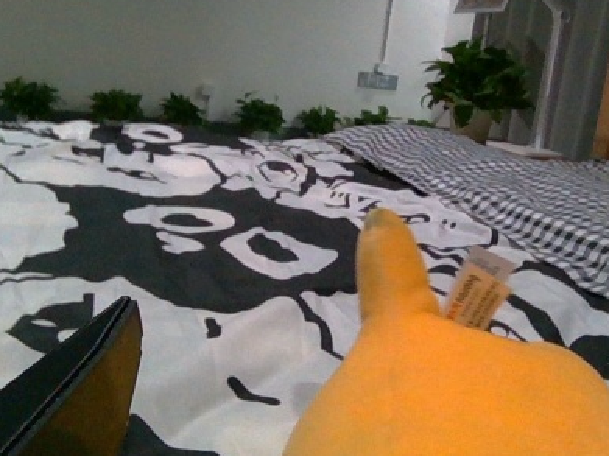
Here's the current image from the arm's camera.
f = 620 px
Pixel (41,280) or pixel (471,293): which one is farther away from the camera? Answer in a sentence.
Between pixel (41,280) and pixel (471,293), the one lying at greater depth is pixel (41,280).

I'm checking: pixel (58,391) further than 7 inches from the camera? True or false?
false

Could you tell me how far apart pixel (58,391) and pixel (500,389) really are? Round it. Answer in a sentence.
A string stretched from pixel (58,391) to pixel (500,389) would measure 6 inches.

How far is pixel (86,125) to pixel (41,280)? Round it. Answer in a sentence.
The actual distance between pixel (86,125) and pixel (41,280) is close to 33 inches.

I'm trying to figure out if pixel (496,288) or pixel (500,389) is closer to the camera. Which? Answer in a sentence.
In the depth comparison of pixel (496,288) and pixel (500,389), the closer one is pixel (500,389).

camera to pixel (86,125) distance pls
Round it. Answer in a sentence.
Pixel (86,125) has a depth from the camera of 50 inches.

